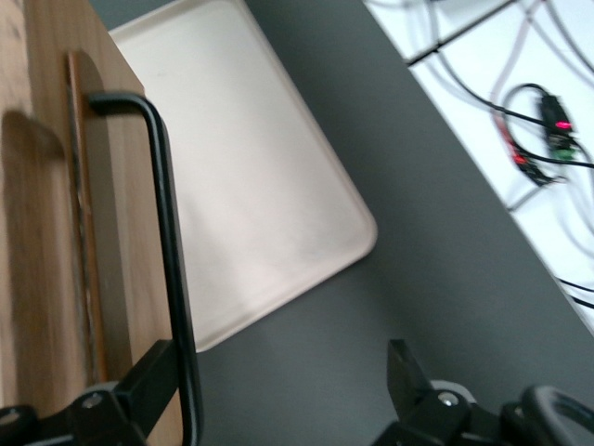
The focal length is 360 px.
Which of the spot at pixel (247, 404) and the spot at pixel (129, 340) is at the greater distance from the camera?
The spot at pixel (247, 404)
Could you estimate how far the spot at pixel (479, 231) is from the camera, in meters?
About 0.446 m
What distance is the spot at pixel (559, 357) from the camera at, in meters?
About 0.435 m
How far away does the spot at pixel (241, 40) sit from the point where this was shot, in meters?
About 0.452 m
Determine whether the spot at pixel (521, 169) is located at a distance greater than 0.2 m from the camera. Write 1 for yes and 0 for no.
1
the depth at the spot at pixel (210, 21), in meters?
About 0.451 m
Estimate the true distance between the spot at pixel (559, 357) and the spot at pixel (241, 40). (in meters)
About 0.558 m
